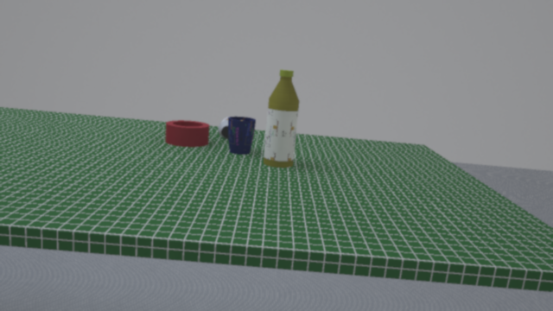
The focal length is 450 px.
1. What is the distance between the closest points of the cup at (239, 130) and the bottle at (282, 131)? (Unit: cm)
Around 5.8 cm.
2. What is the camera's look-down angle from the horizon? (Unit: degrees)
Around 13 deg.
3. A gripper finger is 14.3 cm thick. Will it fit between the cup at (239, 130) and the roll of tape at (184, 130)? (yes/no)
No.
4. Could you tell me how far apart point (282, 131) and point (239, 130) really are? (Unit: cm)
Around 13.1 cm.
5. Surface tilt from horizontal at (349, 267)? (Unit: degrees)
Around 90 deg.
